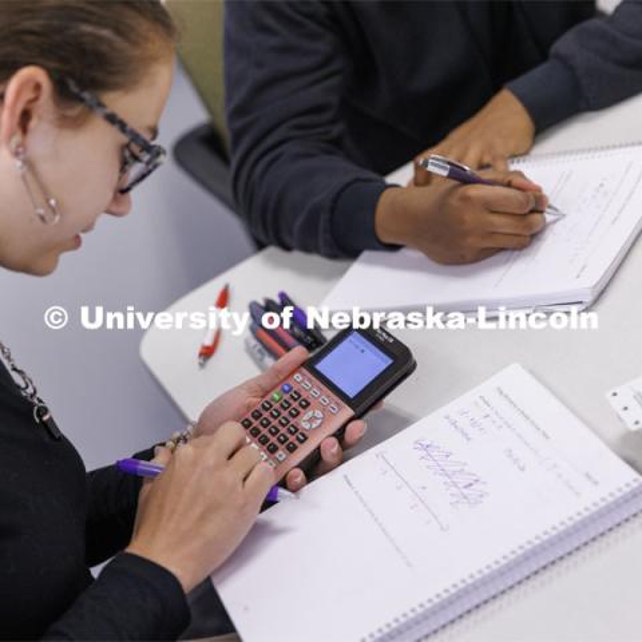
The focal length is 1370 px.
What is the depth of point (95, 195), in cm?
104.8
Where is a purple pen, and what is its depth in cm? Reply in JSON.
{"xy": [158, 470], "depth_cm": 114.3}
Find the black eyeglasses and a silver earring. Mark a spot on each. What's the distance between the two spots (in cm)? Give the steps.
Black eyeglasses: at (135, 146), depth: about 103.5 cm
Silver earring: at (28, 177), depth: about 99.8 cm
Difference across the image: about 7.8 cm
Depth difference = 103.5 - 99.8 = 3.7 cm
Total distance = sqrt(difference across the image^2 + depth difference^2) = sqrt(7.8^2 + 3.7^2) = 8.6 cm
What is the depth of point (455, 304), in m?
1.231
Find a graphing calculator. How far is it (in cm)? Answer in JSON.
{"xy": [327, 395], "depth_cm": 116.3}
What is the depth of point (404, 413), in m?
1.159
